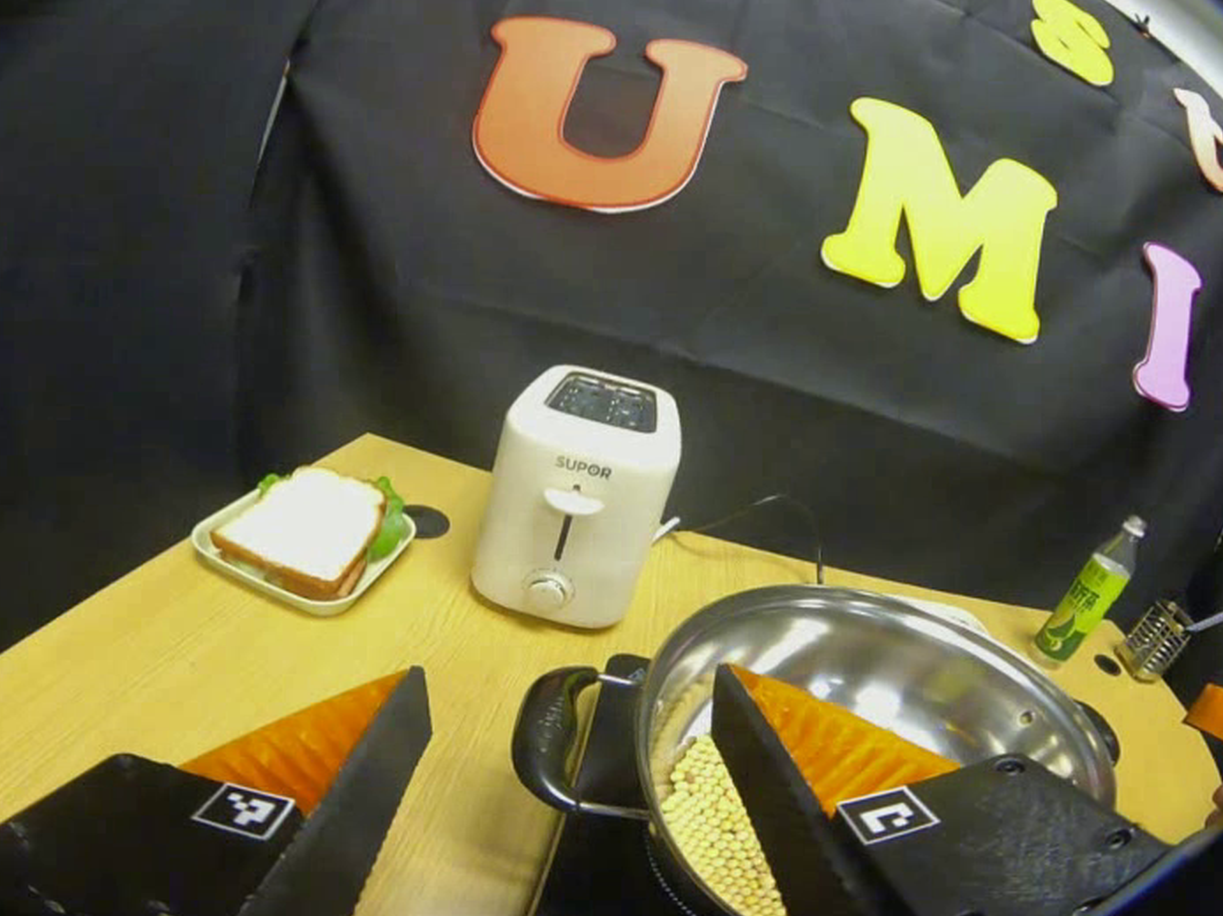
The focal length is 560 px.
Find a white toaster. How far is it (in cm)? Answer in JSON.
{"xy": [588, 440], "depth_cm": 34.0}
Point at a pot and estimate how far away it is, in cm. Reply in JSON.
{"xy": [886, 657], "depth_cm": 26.3}
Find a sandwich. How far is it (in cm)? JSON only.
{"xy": [322, 525], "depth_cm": 34.9}
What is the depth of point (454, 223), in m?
0.586
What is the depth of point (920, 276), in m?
0.586
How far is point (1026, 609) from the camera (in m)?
0.529
